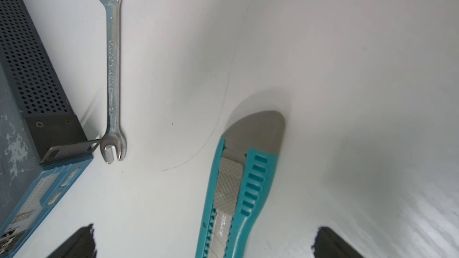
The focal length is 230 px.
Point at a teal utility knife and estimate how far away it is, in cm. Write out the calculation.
Location: (245, 159)
Edges: (204, 206), (255, 219)
Apparent span = √((255 − 204)² + (219 − 206)²) = 53 px
True span ≈ 3.1 cm
Depth = focal length × true span / apparent span = 230 × 3.1 / 53 = 13.5 cm
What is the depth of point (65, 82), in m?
0.229
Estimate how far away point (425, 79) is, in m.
0.096
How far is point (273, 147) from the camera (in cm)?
11.9
